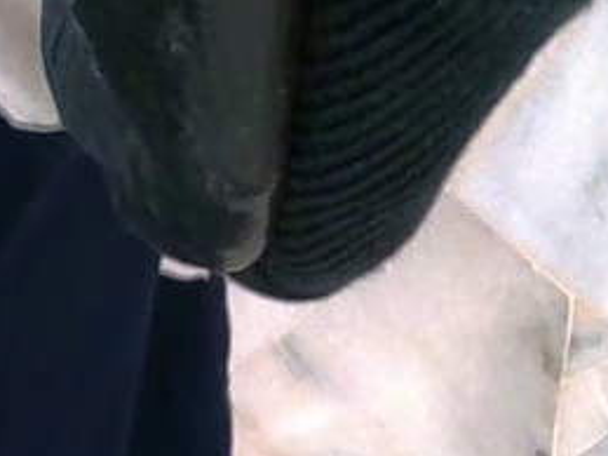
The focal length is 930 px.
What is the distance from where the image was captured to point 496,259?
82.9 centimetres

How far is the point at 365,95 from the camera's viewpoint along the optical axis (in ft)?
0.224

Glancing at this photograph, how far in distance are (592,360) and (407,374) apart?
0.562 ft

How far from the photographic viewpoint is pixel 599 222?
0.826 metres

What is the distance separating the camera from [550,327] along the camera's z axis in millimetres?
863

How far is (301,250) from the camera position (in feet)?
0.267

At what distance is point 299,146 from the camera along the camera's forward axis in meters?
0.071

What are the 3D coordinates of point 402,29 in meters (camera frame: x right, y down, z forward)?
(0.007, -0.014, 0.068)

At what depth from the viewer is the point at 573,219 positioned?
2.698 ft

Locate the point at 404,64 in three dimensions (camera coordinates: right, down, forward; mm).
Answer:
(7, -11, 68)

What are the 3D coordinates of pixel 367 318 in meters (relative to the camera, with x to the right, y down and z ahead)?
(0.056, 0.081, 0.841)

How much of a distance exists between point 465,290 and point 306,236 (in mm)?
775

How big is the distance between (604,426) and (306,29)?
915mm

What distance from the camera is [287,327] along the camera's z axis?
2.740 ft

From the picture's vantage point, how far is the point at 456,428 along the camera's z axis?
89.8cm
